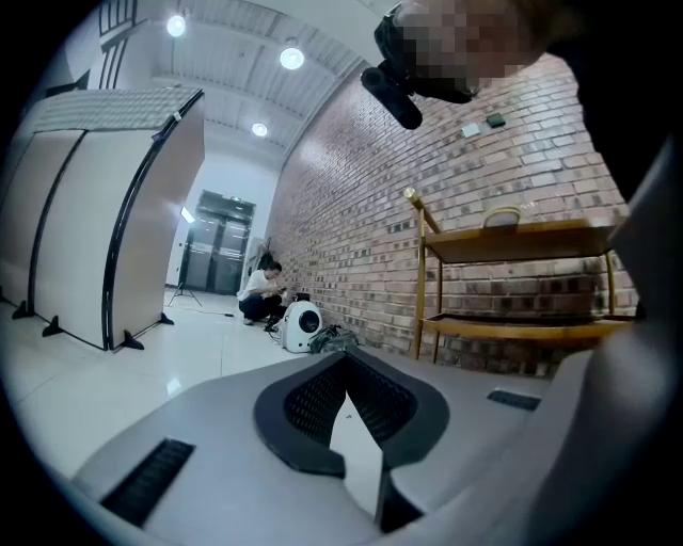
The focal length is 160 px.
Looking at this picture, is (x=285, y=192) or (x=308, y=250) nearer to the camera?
(x=308, y=250)

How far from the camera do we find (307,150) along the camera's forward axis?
283.4 cm

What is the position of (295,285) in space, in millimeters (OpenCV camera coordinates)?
(-619, 191, 2015)

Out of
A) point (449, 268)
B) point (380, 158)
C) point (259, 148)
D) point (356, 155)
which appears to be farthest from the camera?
point (259, 148)

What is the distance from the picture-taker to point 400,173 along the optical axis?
0.94 m

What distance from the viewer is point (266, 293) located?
179.9 centimetres

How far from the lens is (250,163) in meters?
4.37

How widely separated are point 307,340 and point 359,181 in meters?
1.36

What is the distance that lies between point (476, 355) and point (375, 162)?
141.7 centimetres

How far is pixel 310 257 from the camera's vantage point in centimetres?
179.6

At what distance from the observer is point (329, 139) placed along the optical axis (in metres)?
2.06

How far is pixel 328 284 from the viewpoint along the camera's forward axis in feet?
4.62

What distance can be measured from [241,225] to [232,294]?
6.940 feet

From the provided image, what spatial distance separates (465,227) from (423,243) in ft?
1.36

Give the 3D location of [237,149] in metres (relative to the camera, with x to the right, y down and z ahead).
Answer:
(-3.533, -4.032, 4.065)

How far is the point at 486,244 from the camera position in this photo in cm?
32.4

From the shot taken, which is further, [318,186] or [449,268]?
[318,186]
